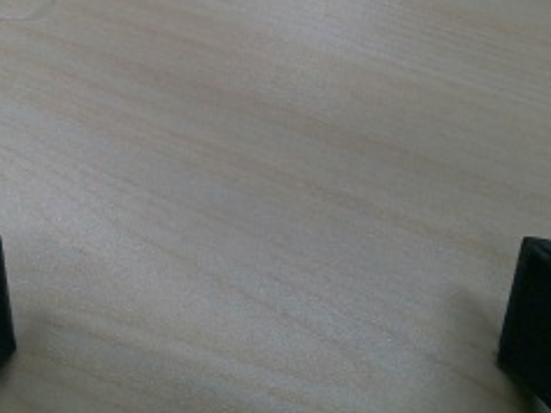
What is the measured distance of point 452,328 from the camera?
0.109m

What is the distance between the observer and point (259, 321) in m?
0.104

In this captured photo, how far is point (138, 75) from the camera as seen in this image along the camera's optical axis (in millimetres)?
128

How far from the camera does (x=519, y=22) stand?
0.152m

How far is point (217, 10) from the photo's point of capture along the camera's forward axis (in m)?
0.141

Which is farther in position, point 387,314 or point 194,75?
point 194,75

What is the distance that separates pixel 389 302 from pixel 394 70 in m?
0.064

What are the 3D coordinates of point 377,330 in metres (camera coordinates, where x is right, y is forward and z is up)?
(0.020, 0.106, -0.025)

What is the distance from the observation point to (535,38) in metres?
0.150

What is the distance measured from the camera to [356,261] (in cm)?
11.3

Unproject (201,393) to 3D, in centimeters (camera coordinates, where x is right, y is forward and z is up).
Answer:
(-1.4, 9.5, -3.6)

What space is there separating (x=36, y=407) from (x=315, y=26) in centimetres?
11.7

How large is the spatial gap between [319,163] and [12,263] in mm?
73

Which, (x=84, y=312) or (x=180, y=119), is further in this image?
(x=180, y=119)

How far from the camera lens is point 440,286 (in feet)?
0.369

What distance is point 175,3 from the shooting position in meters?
0.140

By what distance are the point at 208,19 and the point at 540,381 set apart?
0.113 metres

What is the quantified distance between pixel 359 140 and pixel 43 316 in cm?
8.3

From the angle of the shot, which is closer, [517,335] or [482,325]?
[517,335]

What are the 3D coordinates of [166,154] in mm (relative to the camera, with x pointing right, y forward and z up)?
(-26, 118, 12)
